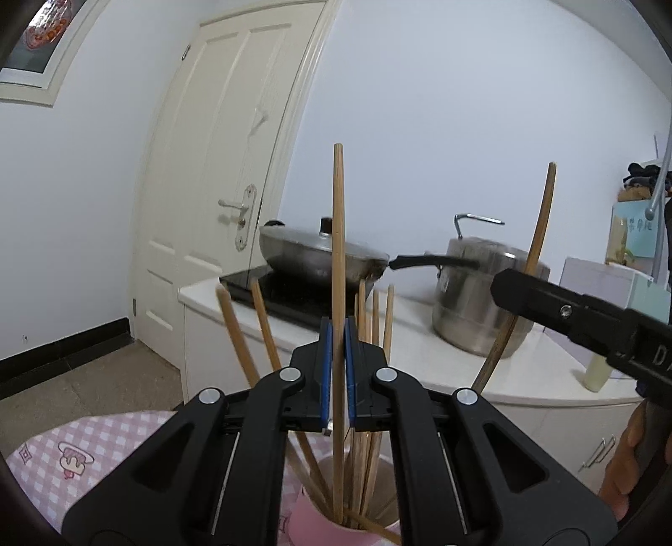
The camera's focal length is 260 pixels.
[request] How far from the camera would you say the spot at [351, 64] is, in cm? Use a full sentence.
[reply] From the lens, the spot at [351, 64] is about 78.8 cm away.
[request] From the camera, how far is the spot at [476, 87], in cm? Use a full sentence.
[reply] The spot at [476, 87] has a depth from the camera of 69.4 cm.
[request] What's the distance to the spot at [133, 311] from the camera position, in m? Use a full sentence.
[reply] From the viewpoint of this photo, the spot at [133, 311] is 1.199 m away.
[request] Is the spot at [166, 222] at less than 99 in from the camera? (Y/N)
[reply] Y
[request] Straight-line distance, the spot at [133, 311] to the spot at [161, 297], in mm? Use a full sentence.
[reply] The real-world distance between the spot at [133, 311] and the spot at [161, 297] is approximately 357 mm.
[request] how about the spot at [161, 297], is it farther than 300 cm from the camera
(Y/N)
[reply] N
